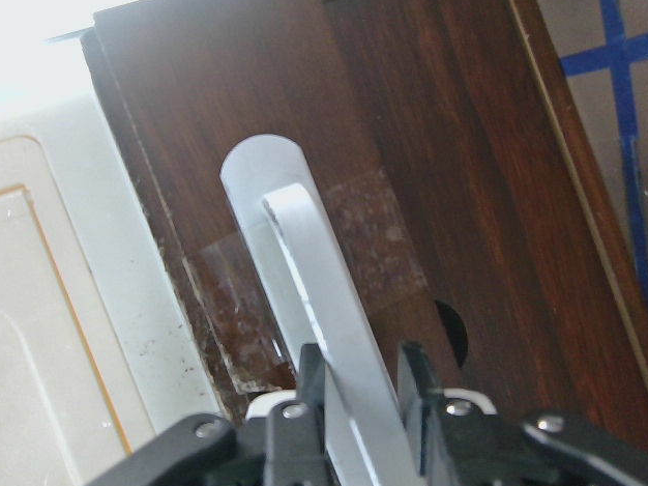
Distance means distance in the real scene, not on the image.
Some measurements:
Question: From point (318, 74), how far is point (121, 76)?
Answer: It comes to 0.069 m.

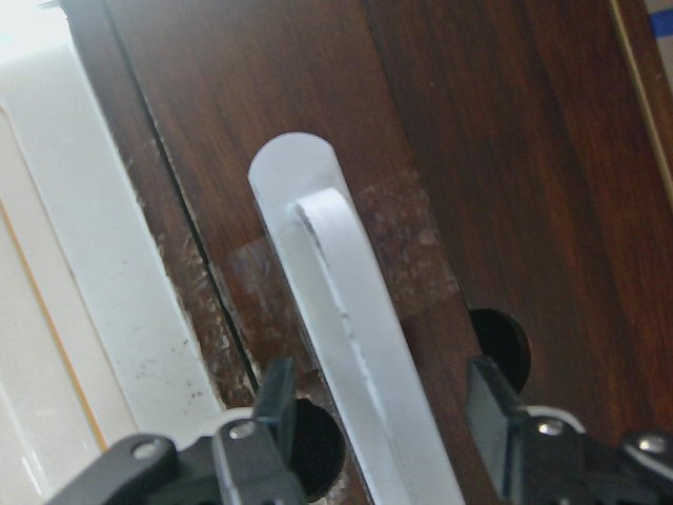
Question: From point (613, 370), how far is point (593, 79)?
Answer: It comes to 0.113 m.

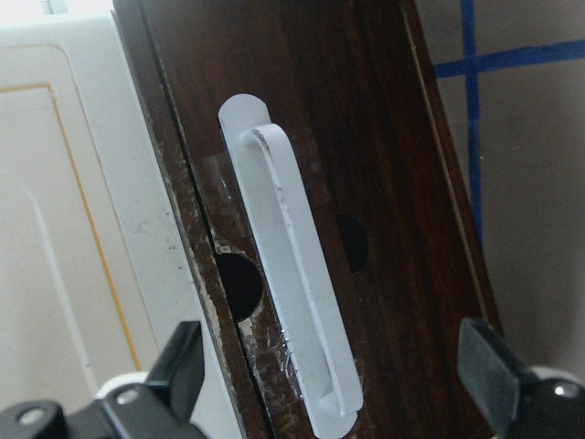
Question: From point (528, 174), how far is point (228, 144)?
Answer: It comes to 0.187 m.

